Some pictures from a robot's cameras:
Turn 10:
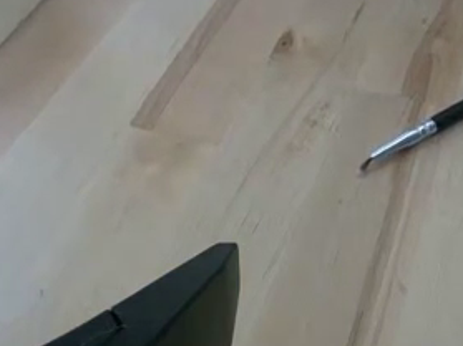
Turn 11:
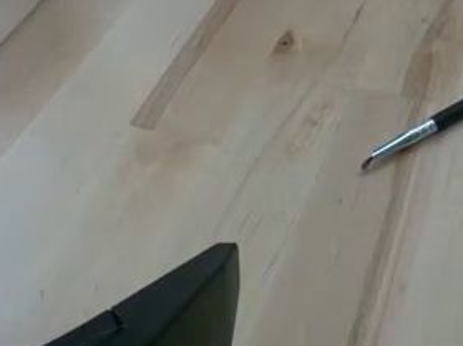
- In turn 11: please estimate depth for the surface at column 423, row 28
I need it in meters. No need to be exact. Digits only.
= 0.24
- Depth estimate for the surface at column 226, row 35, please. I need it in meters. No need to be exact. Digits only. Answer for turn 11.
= 0.26
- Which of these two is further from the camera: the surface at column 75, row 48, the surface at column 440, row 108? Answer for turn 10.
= surface at column 75, row 48
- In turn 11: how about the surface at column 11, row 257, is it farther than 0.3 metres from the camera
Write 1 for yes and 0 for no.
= 0
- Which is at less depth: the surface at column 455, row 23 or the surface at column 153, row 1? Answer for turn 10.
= surface at column 455, row 23
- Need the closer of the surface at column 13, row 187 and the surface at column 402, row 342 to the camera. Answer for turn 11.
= surface at column 402, row 342
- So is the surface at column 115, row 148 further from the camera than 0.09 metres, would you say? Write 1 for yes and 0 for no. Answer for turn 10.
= 1
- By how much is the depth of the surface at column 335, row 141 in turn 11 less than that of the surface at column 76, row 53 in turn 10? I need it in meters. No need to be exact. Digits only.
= 0.06
